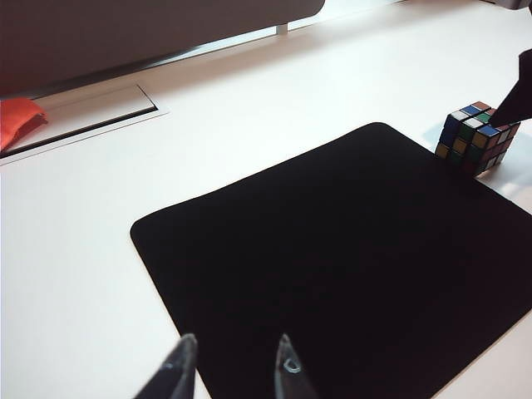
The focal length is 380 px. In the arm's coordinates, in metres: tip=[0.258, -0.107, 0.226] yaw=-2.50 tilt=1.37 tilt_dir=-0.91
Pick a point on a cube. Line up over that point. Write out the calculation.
Cube: pixel (474, 145)
Spot straight below the gripper: below the image
Gap right in the image ≈ 0.225 m
Gap up in the image ≈ 0.326 m
Image right, in the arm's axes = (cos(yaw), sin(yaw)) = (cos(-2.50), sin(-2.50)) = (-0.801, -0.598)
Image up, in the arm's axes = (-sin(yaw), cos(yaw)) = (0.598, -0.801)
Move = gap right × image right + gap up × image up = 0.225 × (-0.801, -0.598) + 0.326 × (0.598, -0.801) = (0.015, -0.396) m
New position = tip + move = (0.258, -0.107) + (0.015, -0.396) = (0.273, -0.503) m
Distance to move = √(0.015² + (-0.396)²) = 0.396 m
Lined up before moving (within 0.02 m)? 0.396 ≥ 0.02, so no
